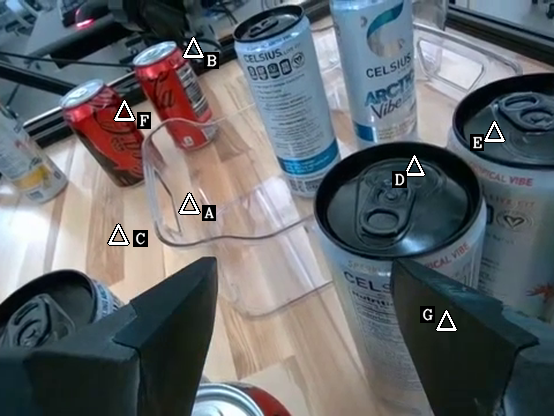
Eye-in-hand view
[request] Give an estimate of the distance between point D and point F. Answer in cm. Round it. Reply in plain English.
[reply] Estimated: 39 cm.
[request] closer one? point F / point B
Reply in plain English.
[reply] Should be point F.
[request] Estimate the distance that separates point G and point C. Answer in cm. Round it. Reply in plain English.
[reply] Just about 41 cm.
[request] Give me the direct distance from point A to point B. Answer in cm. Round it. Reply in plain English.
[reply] Around 41 cm.
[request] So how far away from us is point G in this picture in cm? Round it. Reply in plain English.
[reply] I'd say 8 cm.
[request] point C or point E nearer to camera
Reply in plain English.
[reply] That would be point E.
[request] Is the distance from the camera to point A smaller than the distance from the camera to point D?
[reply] No
